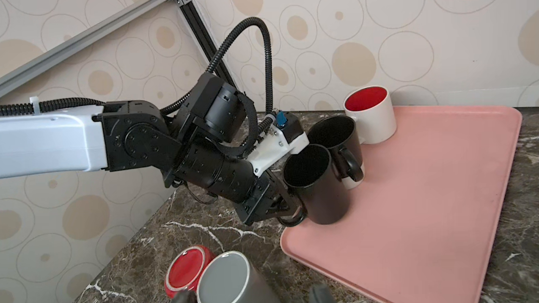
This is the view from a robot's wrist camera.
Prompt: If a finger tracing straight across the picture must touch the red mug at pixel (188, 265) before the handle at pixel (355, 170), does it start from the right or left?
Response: left

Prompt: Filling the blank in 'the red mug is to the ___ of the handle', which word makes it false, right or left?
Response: right

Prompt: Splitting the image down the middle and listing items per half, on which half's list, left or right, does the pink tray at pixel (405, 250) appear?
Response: right

